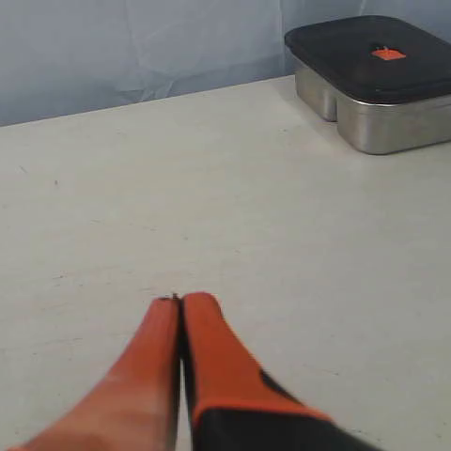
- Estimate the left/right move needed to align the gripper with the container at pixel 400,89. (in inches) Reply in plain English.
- Taken left-right from the claw, the container at pixel 400,89 is located 8.4 inches right.
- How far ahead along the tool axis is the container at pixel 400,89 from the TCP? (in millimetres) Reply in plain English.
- The forward distance from the fingertips along the tool axis to the container at pixel 400,89 is 352 millimetres.
